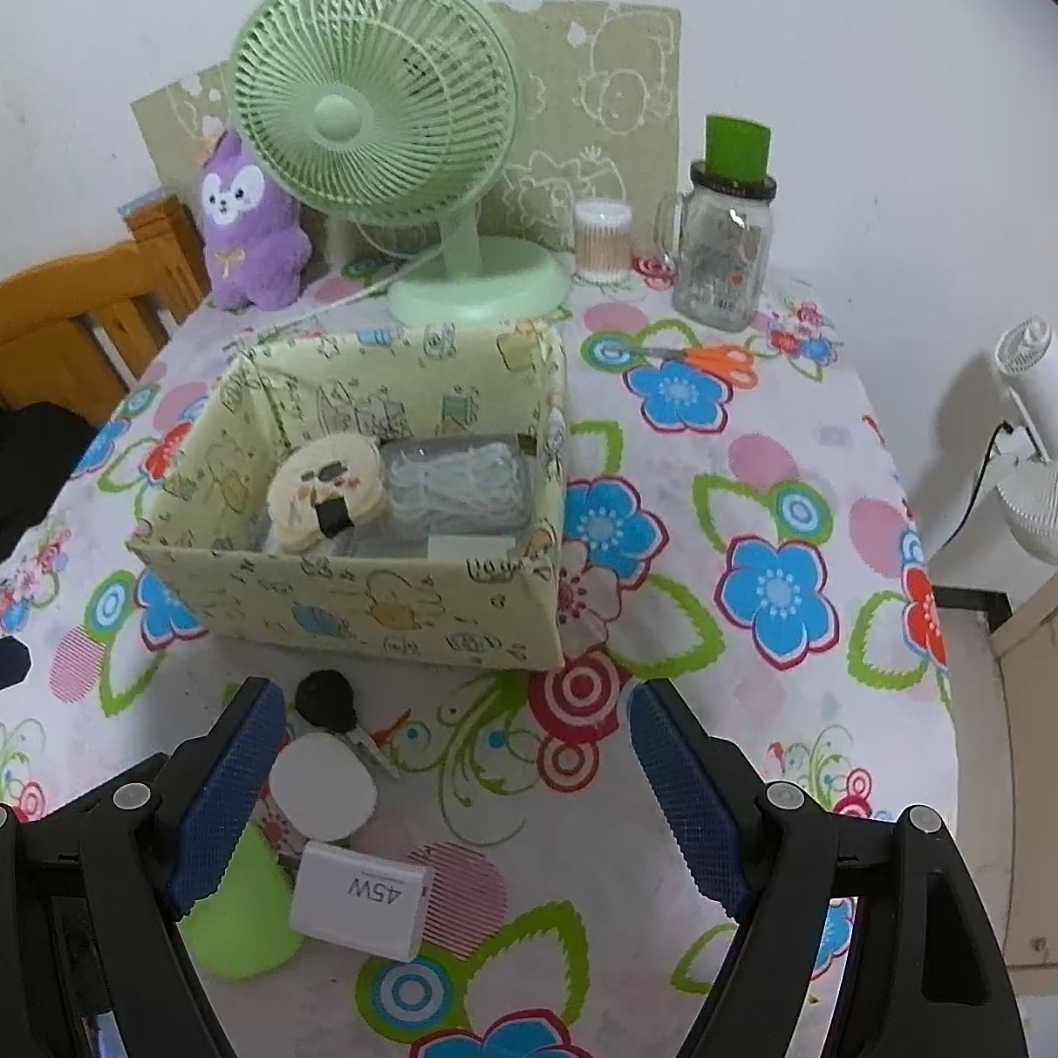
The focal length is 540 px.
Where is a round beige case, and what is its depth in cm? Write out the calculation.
Pixel: (327, 488)
Edge pixels: (269, 515), (381, 461)
Size in the image = √((381 - 269)² + (515 - 461)²) = 124 px
True size ≈ 7.3 cm
Distance from the camera = focal length × true size / size in the image = 540 × 7.3 / 124 = 31.8 cm
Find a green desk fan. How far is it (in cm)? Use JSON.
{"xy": [419, 146], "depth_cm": 26.8}
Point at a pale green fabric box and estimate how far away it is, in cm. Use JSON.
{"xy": [390, 382], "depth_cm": 30.4}
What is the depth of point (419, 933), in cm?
19.3
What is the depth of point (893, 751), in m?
0.20
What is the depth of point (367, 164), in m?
0.29
